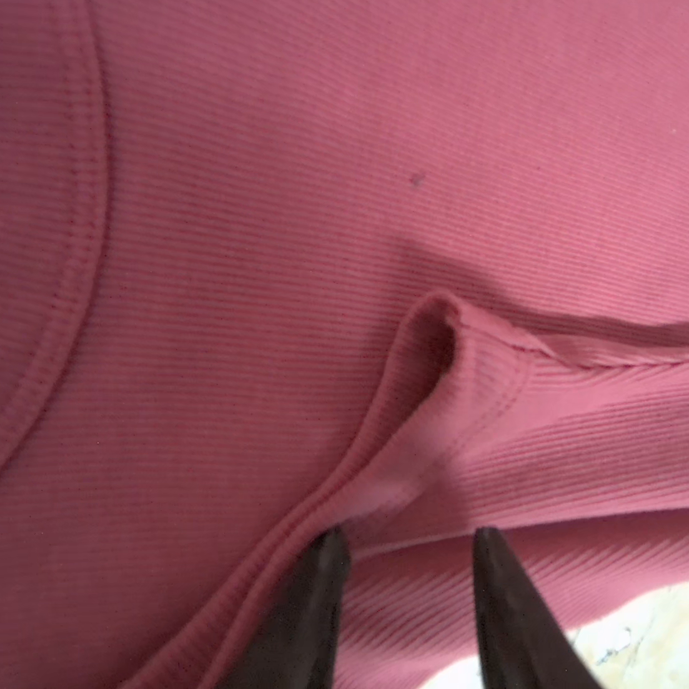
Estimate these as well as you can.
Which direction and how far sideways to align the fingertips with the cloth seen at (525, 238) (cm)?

Roughly 3.2 cm to the right.

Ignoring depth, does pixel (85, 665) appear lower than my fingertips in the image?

Yes.

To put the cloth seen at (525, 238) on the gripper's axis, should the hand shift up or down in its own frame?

Go up.

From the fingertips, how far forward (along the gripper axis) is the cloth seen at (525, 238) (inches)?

About 1.7 in along the axis.

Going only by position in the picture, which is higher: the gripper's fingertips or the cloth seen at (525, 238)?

The cloth seen at (525, 238) is higher in the picture.

